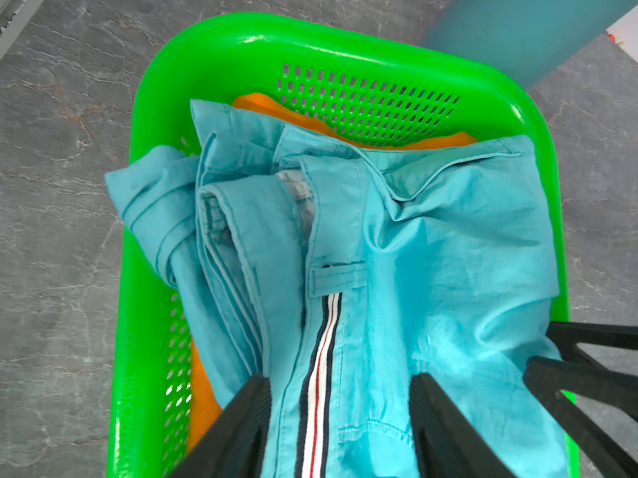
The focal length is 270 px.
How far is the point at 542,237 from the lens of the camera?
14.6cm

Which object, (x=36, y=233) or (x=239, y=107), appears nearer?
(x=239, y=107)

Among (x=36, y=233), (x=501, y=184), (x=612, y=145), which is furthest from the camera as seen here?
(x=612, y=145)

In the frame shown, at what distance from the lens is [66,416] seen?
20.1cm

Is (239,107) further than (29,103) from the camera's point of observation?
No

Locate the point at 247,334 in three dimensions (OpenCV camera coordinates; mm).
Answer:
(-31, 39, 121)

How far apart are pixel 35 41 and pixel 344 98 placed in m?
0.239

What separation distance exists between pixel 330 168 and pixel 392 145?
0.342 ft

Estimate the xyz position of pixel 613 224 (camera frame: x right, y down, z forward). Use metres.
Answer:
(0.384, -0.017, 0.325)

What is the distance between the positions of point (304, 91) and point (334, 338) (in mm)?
147

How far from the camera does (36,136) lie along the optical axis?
210 millimetres

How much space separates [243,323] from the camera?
12.1 centimetres

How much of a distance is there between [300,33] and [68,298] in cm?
23.3

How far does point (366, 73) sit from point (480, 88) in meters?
0.079

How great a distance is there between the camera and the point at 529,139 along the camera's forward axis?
0.165 meters

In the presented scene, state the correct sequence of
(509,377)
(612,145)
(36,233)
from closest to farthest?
(509,377) → (36,233) → (612,145)

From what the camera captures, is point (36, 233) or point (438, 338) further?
point (36, 233)

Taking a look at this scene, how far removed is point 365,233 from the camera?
0.161 metres

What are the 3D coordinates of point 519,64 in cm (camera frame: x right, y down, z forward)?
(14.2, -11.6, 18.0)

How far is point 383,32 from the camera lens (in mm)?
273

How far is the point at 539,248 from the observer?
14.3 cm

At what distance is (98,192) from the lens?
8.44 inches

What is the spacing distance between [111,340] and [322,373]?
16.7cm
